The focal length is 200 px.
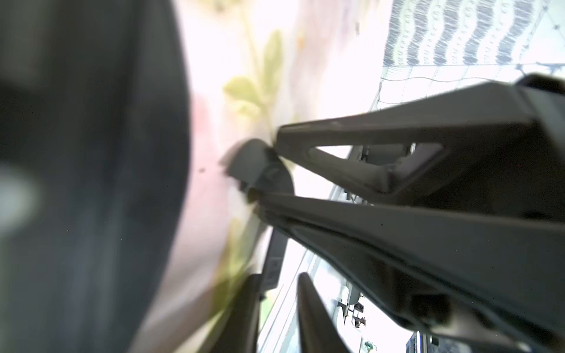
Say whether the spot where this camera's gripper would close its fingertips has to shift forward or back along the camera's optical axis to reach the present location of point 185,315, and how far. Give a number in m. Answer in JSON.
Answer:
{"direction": "back", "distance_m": 0.035}

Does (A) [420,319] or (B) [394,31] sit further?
(B) [394,31]

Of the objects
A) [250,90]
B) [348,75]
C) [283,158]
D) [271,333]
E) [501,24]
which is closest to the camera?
[250,90]

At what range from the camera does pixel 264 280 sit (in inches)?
3.78

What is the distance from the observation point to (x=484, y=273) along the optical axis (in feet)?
0.14

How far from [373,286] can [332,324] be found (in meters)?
0.02

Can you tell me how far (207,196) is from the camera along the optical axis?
57 millimetres

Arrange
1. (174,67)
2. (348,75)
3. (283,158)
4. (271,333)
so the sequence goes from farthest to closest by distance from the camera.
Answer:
(348,75) > (271,333) > (283,158) > (174,67)

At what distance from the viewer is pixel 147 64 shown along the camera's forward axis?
0.124ft

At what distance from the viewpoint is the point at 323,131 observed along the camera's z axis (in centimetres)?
7.4

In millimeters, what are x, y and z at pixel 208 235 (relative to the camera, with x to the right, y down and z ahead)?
(-22, 18, 61)

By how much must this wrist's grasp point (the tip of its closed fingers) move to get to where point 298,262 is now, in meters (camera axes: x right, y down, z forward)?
(0.016, 0.017, 0.063)

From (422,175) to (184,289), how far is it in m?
0.10

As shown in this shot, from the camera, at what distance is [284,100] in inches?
3.44

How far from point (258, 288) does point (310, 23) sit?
0.12 m

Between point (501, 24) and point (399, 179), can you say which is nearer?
point (399, 179)

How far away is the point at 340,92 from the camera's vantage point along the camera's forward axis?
174mm

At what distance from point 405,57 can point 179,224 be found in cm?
64.5

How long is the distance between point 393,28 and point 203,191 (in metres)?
0.63

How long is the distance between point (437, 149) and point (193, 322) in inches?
4.01

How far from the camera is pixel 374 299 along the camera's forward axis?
7.7 centimetres

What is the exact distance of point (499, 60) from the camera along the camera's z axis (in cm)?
43.6

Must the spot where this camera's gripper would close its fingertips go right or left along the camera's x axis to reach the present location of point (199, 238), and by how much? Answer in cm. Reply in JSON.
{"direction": "left", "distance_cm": 2.3}

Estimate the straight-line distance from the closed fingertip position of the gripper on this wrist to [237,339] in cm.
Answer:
3.8

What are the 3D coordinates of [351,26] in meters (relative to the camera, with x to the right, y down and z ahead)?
(0.060, -0.112, 0.163)

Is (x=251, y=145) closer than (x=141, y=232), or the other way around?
(x=141, y=232)

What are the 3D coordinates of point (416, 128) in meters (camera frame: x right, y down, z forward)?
(0.045, -0.013, 0.064)
